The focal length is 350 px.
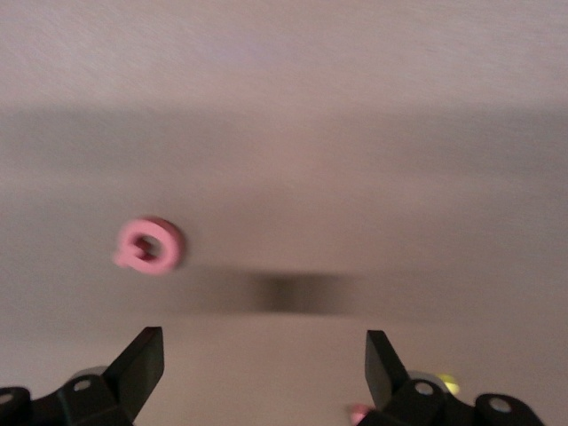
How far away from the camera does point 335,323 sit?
0.21m

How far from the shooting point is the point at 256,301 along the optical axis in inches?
8.02

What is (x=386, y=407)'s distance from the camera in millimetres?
91

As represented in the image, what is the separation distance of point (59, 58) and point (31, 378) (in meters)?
0.21

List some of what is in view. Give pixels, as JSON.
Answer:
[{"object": "red ring-shaped letter", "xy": [149, 247]}]

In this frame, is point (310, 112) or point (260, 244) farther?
point (260, 244)

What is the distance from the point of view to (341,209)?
0.18 metres

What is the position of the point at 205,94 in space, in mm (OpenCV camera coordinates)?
(-39, -59, 165)

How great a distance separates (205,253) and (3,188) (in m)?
0.12

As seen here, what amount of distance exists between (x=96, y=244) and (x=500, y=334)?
0.24 meters

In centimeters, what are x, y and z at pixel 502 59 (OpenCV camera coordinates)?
(9.6, -7.0, 15.2)

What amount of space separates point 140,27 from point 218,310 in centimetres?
15.5

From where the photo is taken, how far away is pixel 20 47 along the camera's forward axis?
0.16m

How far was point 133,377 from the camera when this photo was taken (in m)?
0.12

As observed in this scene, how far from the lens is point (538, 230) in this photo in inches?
7.02

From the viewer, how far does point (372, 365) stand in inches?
5.41

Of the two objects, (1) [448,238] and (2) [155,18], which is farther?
(1) [448,238]

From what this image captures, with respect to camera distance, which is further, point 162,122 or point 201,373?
point 201,373
